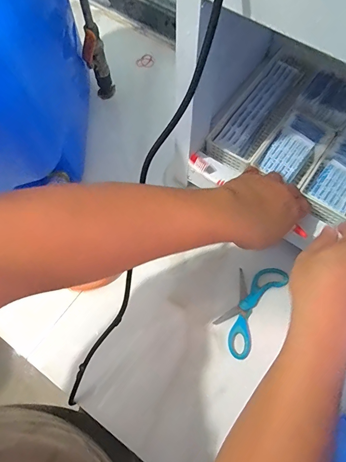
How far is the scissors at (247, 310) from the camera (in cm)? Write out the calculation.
Edges: (279, 269), (232, 356)
Actual size across the view ≈ 14.4 cm
Apparent size = √((279 - 232)² + (356 - 269)²) = 99 px
Focal length ≈ 340 px
Depth = focal length × actual size / apparent size = 340 × 14.4 / 99 = 49.5 cm
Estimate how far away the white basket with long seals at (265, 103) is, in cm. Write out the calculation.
Edges: (289, 54), (222, 163)
Actual size across the view ≈ 20.0 cm
Apparent size = √((289 - 222)² + (163 - 54)²) = 128 px
Depth = focal length × actual size / apparent size = 340 × 20.0 / 128 = 53.1 cm
